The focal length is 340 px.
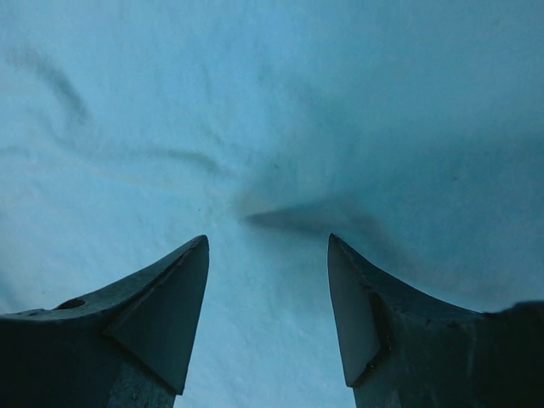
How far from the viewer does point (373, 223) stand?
13.9cm

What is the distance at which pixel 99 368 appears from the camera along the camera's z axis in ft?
0.202

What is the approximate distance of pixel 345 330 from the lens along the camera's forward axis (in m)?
0.108

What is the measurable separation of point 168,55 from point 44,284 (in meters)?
0.215

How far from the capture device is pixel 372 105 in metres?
0.124

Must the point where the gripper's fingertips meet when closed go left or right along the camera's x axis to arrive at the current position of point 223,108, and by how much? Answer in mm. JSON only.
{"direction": "left", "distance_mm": 20}

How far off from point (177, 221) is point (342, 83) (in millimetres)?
110

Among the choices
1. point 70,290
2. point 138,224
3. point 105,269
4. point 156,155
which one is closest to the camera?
point 156,155

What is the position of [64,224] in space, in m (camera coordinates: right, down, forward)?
(-0.144, 0.015, 0.222)

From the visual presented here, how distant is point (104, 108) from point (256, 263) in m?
0.114

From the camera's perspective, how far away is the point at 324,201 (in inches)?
5.69

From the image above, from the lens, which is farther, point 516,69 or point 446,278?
point 446,278

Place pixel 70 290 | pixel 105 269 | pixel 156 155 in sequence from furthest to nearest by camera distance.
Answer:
pixel 70 290 > pixel 105 269 > pixel 156 155

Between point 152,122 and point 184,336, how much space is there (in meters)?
0.105

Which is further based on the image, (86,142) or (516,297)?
(86,142)

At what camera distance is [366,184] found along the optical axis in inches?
5.31

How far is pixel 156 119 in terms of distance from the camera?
0.537ft

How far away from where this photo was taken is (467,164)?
11.8cm

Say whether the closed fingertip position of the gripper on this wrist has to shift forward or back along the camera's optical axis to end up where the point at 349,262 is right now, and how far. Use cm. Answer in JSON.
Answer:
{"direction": "back", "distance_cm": 4.1}

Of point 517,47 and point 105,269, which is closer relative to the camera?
point 517,47

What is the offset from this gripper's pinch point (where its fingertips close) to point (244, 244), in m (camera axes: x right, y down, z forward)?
(-0.012, 0.003, 0.019)

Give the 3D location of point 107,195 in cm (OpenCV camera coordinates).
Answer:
(-10.1, -0.4, 19.5)

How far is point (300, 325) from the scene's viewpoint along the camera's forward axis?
172 mm

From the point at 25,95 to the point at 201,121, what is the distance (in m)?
0.119

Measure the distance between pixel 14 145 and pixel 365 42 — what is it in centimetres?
22.3

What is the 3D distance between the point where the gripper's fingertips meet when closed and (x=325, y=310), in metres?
0.047

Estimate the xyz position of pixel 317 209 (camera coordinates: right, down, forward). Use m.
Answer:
(0.017, 0.003, 0.147)
